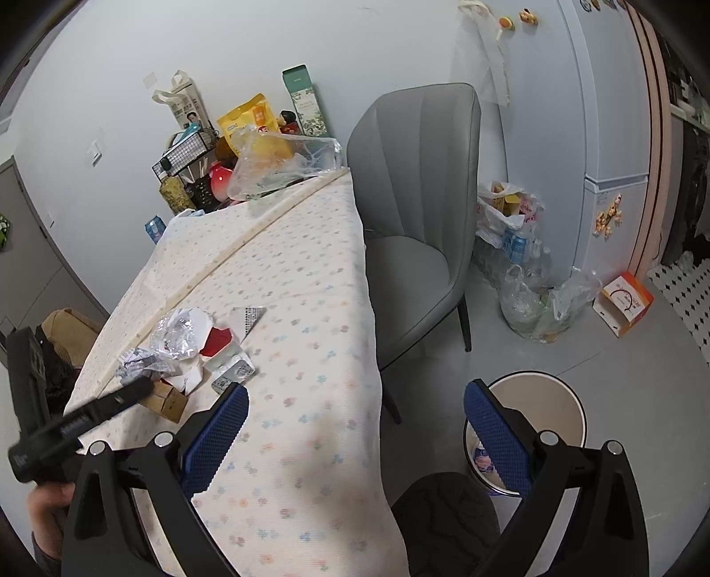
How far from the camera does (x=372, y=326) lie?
260 millimetres

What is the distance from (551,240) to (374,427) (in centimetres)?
109.0

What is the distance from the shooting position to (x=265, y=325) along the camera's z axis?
0.27 metres

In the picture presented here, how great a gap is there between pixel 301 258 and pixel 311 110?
0.76 m

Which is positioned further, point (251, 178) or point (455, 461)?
point (455, 461)

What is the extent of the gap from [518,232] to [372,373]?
0.90 meters

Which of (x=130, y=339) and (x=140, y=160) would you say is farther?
(x=140, y=160)

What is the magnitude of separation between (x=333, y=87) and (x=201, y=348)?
1.00 metres

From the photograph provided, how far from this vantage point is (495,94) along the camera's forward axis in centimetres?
67.5

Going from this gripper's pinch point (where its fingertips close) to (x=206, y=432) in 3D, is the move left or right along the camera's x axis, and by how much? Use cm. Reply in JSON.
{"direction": "left", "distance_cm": 5.0}

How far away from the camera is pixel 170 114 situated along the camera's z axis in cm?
71.8

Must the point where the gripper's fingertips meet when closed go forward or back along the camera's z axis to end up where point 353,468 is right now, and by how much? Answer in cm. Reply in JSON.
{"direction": "forward", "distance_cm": 2.3}

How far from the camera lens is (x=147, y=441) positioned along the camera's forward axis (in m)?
0.21

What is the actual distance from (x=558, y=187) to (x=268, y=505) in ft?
3.67

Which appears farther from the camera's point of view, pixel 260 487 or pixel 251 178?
pixel 251 178

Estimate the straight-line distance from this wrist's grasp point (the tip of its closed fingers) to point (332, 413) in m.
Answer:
0.07

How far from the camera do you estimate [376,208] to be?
83.2 centimetres

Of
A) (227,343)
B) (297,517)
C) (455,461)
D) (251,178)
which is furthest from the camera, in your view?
(455,461)

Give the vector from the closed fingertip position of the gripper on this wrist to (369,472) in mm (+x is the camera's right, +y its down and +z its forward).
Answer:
(9, 75, 28)

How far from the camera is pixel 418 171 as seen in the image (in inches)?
26.54

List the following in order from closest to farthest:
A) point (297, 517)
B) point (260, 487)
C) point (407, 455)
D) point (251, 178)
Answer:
point (297, 517) → point (260, 487) → point (251, 178) → point (407, 455)

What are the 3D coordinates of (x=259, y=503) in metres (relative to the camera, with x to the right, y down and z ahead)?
(-0.066, 0.138, 0.144)

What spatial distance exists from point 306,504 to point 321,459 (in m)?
0.03

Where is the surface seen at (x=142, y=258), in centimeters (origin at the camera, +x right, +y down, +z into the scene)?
(-116.4, -25.5, 114.5)

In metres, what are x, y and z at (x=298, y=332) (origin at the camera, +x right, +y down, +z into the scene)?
(-0.053, 0.026, 0.251)

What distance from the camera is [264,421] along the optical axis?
192mm

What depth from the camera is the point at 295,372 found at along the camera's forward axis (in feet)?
0.72
